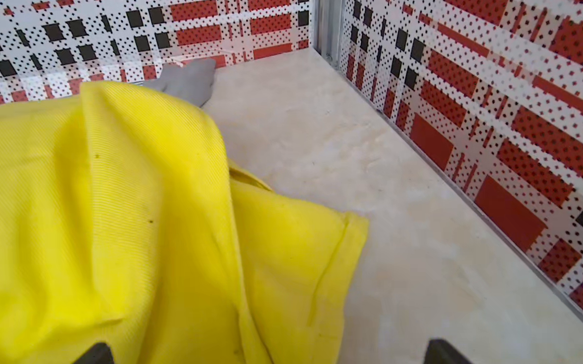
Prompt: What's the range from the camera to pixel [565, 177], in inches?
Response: 11.0 in

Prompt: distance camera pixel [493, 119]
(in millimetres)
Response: 326 mm

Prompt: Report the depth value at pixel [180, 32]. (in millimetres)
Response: 493 mm

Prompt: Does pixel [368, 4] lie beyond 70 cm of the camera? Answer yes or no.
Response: No

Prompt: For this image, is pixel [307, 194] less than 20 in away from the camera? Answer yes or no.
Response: Yes

